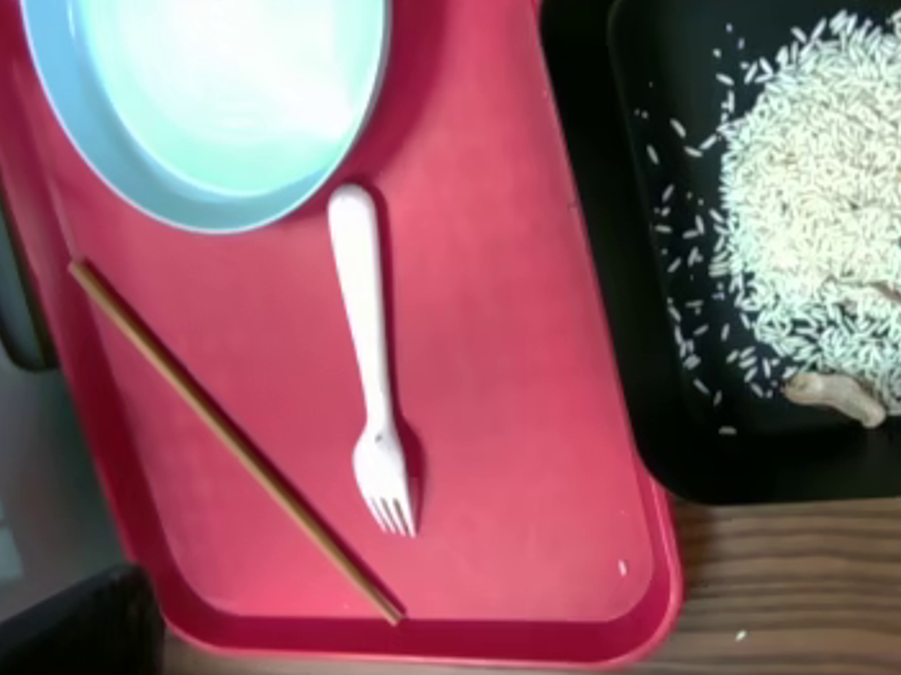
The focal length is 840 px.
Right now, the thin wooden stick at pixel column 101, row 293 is 0.388 m from the gripper tips.
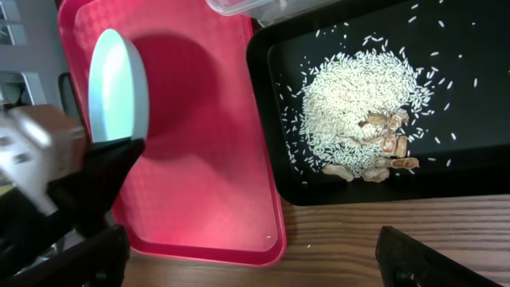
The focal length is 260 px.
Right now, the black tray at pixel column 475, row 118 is 0.253 m from the gripper tips.
